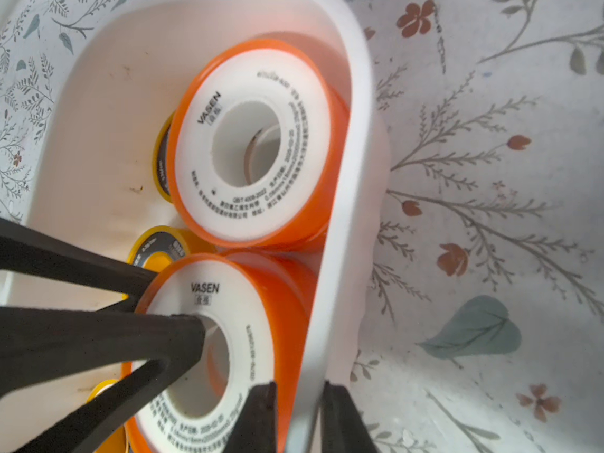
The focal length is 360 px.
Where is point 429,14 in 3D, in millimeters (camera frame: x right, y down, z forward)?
(57, -88, 153)

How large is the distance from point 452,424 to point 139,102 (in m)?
0.198

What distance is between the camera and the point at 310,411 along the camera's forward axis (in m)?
0.088

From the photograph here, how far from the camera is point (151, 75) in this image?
0.177 m

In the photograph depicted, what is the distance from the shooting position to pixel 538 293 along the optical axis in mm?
124

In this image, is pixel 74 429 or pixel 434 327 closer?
pixel 74 429

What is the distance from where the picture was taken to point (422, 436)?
5.39 inches

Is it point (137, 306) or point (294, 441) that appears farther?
point (137, 306)

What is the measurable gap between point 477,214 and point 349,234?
6.7 centimetres

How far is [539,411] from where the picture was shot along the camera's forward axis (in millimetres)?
121

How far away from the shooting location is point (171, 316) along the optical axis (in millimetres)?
126

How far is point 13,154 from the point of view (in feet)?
1.080

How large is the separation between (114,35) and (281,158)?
0.351ft

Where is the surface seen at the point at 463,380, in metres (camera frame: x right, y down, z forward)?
(0.059, 0.052, 0.133)

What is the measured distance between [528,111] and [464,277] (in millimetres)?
62

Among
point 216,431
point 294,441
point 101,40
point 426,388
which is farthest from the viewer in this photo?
point 101,40

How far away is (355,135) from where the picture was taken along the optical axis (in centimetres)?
9.7

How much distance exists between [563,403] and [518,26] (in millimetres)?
127

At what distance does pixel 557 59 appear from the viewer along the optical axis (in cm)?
12.9

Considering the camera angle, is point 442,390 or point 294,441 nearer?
point 294,441

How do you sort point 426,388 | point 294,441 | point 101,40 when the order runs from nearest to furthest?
point 294,441, point 426,388, point 101,40

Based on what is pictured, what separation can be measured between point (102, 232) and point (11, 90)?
280 millimetres

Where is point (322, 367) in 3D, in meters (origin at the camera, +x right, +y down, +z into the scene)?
(0.005, 0.032, 0.089)
